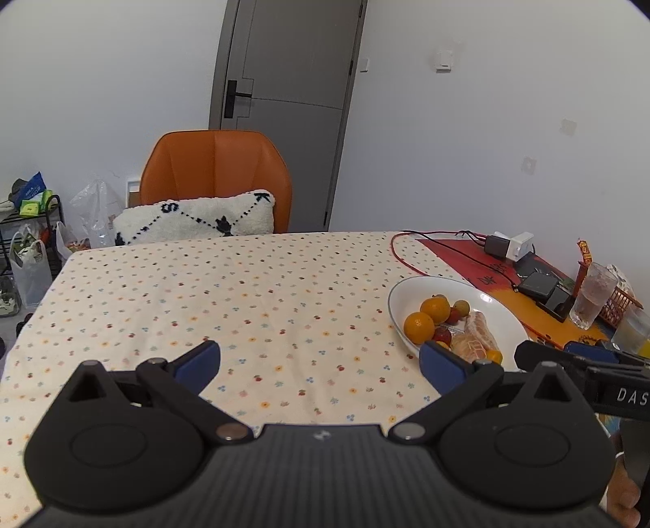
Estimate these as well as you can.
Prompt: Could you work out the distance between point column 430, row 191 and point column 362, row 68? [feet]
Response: roughly 3.3 ft

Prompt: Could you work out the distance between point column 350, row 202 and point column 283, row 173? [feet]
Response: roughly 3.5 ft

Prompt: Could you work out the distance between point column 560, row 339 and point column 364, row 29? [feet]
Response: roughly 6.6 ft

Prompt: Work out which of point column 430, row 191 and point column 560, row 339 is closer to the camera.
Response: point column 560, row 339

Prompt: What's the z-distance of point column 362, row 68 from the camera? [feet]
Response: roughly 5.2 ft

